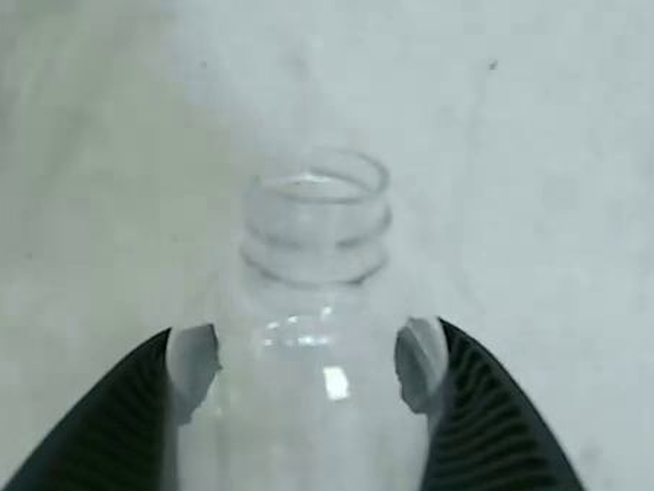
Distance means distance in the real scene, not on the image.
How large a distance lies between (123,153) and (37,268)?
3.8 cm

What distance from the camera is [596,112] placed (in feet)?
0.49

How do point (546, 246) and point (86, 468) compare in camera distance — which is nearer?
point (86, 468)

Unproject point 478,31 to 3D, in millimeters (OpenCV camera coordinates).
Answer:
(33, -46, 144)

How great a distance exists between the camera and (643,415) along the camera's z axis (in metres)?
0.18

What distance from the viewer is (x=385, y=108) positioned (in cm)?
14.9

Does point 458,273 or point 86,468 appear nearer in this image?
point 86,468

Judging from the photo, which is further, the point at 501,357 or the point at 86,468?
the point at 501,357

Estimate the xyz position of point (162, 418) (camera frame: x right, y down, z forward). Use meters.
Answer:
(-0.026, 0.027, 0.103)

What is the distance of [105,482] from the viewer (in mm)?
88

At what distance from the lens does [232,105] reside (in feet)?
0.49

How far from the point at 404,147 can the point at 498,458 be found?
0.08 metres

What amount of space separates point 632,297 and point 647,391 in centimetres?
2.9

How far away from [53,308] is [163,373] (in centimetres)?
6.8

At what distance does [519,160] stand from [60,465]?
0.378ft

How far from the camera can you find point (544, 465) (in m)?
0.09

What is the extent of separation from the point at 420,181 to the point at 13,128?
3.74 inches

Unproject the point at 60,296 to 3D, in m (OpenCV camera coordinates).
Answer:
(-0.068, 0.013, 0.166)

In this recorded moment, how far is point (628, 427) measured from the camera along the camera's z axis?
0.18m

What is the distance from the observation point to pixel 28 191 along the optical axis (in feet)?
0.51

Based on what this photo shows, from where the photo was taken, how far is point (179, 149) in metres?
0.15
